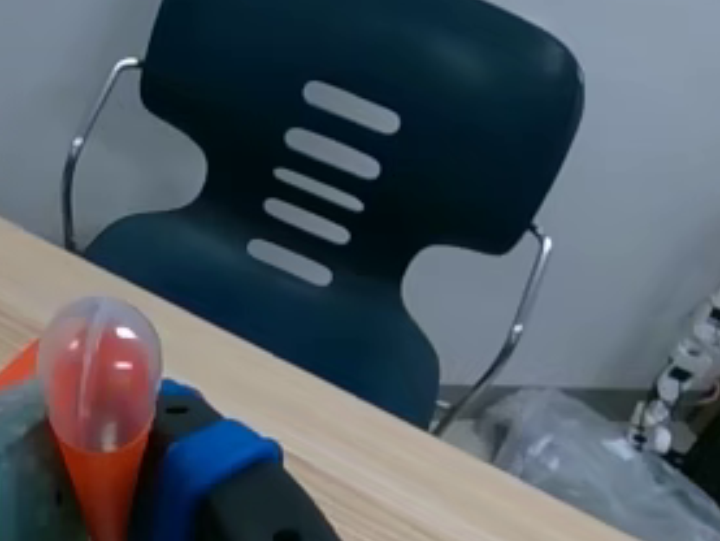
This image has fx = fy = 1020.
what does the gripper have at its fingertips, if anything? a clear, rounded plastic bulb
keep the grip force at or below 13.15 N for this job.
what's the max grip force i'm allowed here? the grip force limit is 13.15 N.
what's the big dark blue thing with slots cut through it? a chair
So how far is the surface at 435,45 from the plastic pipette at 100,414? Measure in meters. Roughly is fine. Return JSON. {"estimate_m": 1.0}
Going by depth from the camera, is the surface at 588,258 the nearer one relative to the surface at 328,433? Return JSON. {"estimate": false}
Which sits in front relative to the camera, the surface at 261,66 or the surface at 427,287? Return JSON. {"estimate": "surface at 261,66"}
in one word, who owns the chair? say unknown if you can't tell unknown
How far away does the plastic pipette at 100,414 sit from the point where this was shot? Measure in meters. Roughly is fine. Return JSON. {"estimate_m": 0.1}
